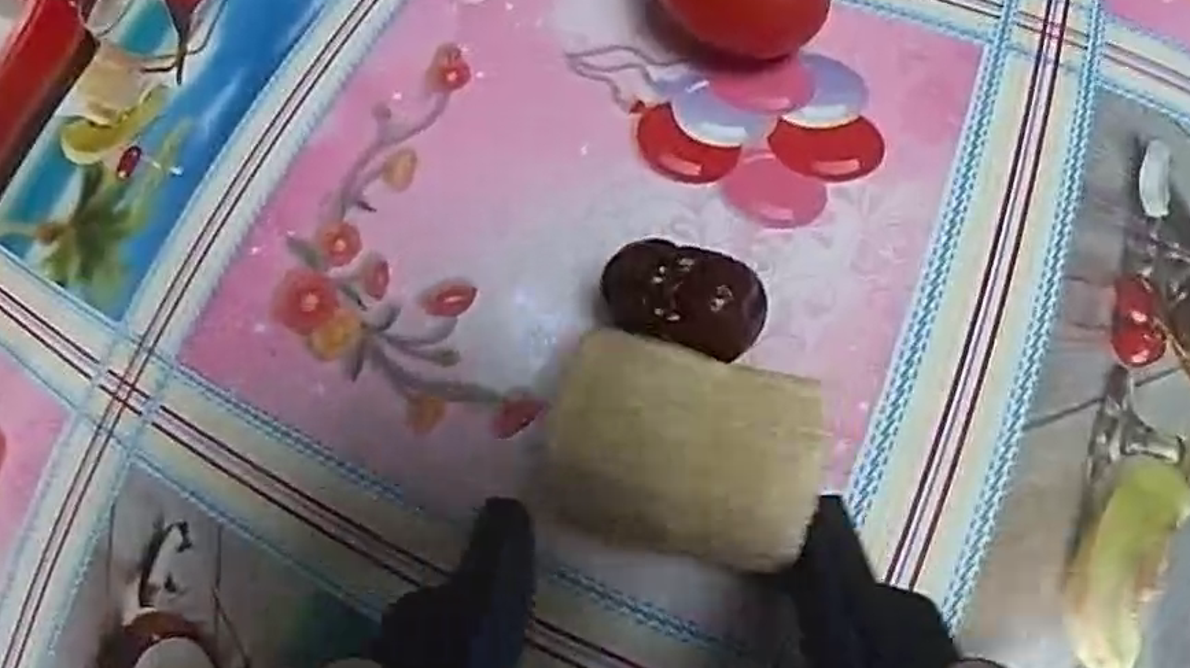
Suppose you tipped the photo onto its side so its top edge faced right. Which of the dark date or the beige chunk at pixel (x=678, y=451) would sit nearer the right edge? the dark date
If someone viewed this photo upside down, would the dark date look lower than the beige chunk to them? yes
